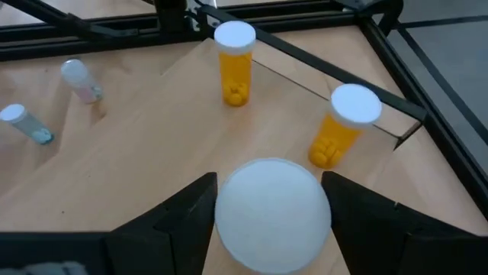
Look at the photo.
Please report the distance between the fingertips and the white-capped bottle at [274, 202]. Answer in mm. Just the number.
18
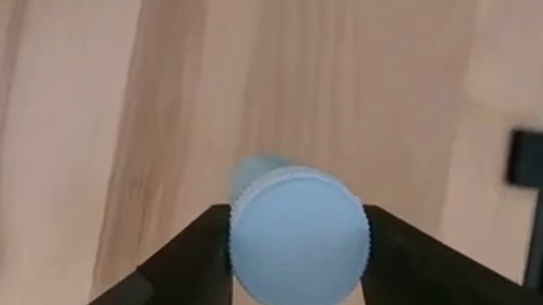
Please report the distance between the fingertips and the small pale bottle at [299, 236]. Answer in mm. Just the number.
10
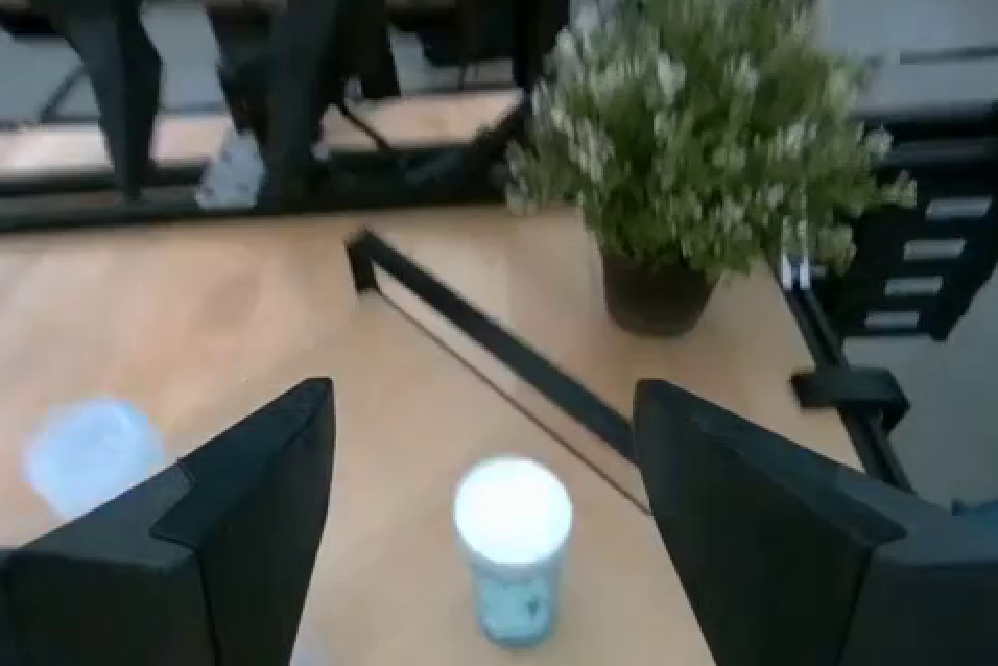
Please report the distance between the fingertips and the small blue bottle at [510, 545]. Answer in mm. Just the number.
52
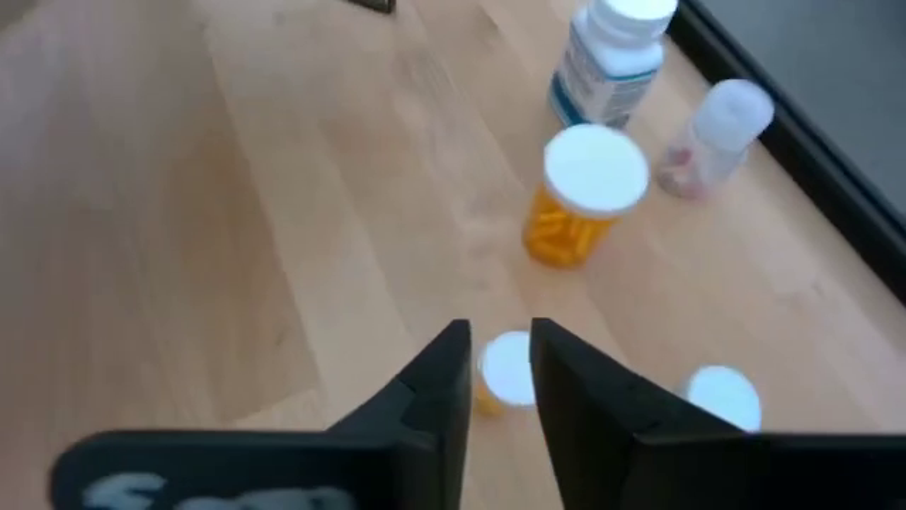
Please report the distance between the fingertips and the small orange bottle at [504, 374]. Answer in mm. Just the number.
53
